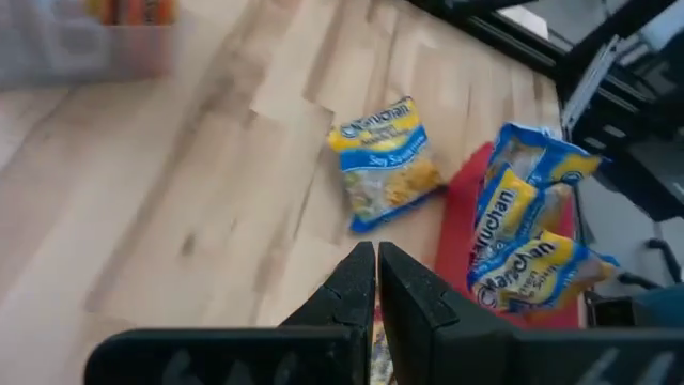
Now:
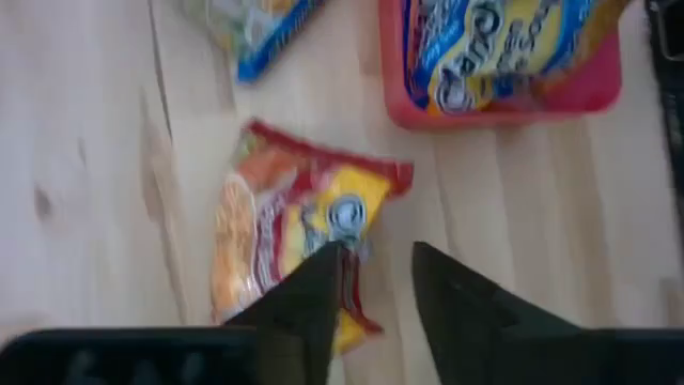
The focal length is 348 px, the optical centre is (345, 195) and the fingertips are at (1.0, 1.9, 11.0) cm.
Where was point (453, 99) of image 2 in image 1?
[486, 300]
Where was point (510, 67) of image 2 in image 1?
[526, 294]
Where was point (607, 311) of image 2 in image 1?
out of view
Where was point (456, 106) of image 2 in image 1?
[487, 303]
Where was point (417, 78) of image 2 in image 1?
[468, 277]
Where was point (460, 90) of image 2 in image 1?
[491, 296]
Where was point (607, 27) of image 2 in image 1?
[574, 295]
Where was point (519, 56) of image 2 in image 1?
[532, 290]
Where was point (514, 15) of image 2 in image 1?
[534, 268]
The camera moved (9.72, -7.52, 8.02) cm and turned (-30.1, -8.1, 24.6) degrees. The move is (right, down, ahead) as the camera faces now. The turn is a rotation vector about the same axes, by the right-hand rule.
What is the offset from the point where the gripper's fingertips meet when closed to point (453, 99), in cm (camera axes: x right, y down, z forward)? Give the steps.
In image 1: (486, 300)
Lens distortion: small
Without the rotation = (486, 300) rotated by (30.1, 8.1, -24.6) degrees = (545, 31)
Disparity in x = 545 - 453 = 92 px
Pixels from centre = 545 - 345 = 200 px
Depth = (focal length * move right - pixels from centre * move ahead) / disparity = (348 * 9.72 - 200 * 8.02) / 92 = (3382.56 - 1604) / 92 = 1778.56 / 92 = 19.3 cm
Right of the camera = (x - centre x) * depth / focal length = (453 - 345) * 19.3 / 348 = 6.0 cm
Down from the camera = (y - centre y) * depth / focal length = (99 - 195) * 19.3 / 348 = -5.3 cm
From the fingertips = (right, down, depth) - fingertips = (6.0, -5.3, 19.3) - (1.0, 1.9, 11.0) = (5.0, -7.2, 8.3) cm
Between the fingers? no
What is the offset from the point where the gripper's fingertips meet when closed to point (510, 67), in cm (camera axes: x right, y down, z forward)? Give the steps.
In image 1: (526, 294)
Lens distortion: small
Without the rotation = (526, 294) rotated by (30.1, 8.1, -24.6) degrees = (592, 2)
Disparity in x = 592 - 510 = 82 px
Pixels from centre = 592 - 345 = 247 px
Depth = (focal length * move right - pixels from centre * move ahead) / disparity = (348 * 9.72 - 247 * 8.02) / 82 = (3382.56 - 1980.94) / 82 = 1401.62 / 82 = 17.1 cm
Right of the camera = (x - centre x) * depth / focal length = (510 - 345) * 17.1 / 348 = 8.1 cm
Down from the camera = (y - centre y) * depth / focal length = (67 - 195) * 17.1 / 348 = -6.3 cm
From the fingertips = (right, down, depth) - fingertips = (8.1, -6.3, 17.1) - (1.0, 1.9, 11.0) = (7.1, -8.2, 6.1) cm
Between the fingers? no
